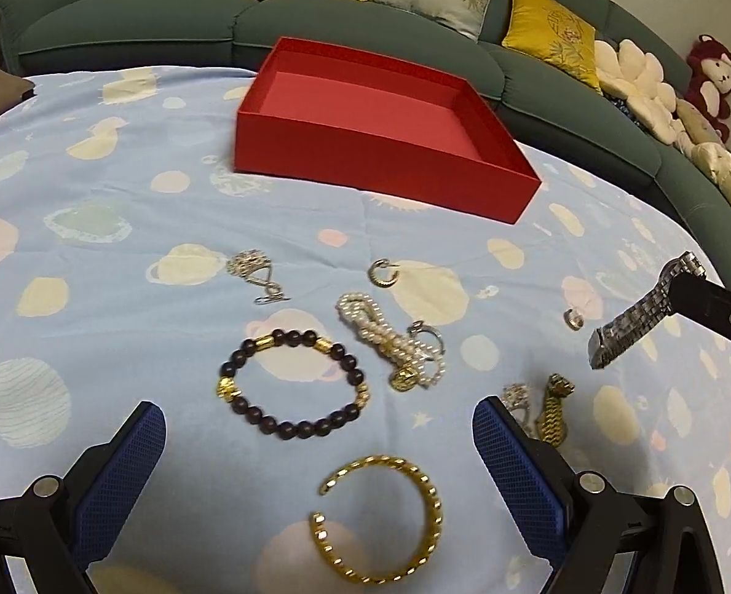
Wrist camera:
**How far into the scene is the silver pendant at pixel [258, 273], counting from the camera? [mm]**
Somewhere near 207 millimetres.

**What depth would a depth sensor at the camera report for the point at [231, 205]? [mm]**
The point at [231, 205] sits about 237 millimetres away.

**Which sits in front relative to the camera, the point at [495, 549] or the point at [184, 154]?**
That's the point at [495, 549].

